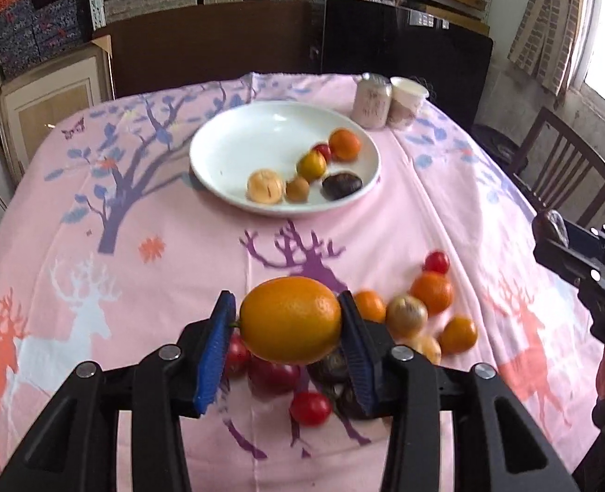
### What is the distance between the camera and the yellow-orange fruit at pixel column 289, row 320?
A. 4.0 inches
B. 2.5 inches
A

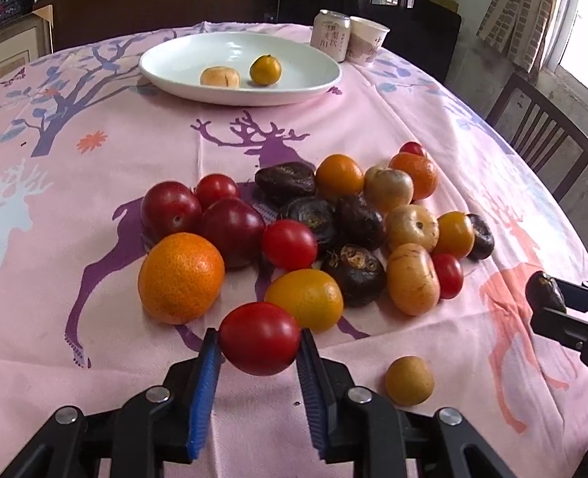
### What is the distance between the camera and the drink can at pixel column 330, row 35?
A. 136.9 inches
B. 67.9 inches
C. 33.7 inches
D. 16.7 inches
D

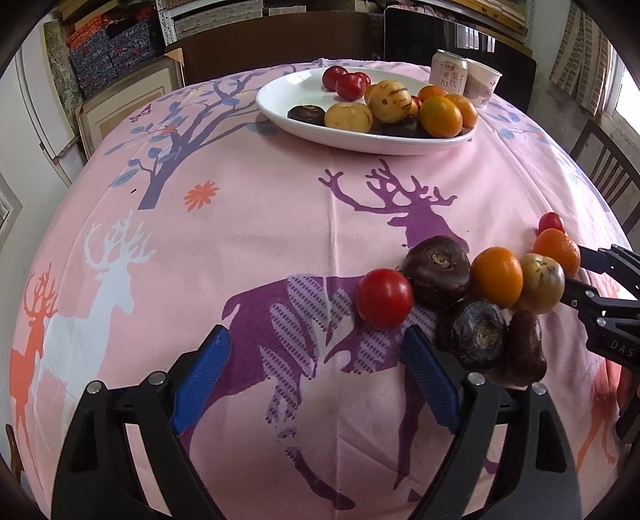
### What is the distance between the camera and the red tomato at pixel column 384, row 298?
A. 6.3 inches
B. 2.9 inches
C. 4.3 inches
C

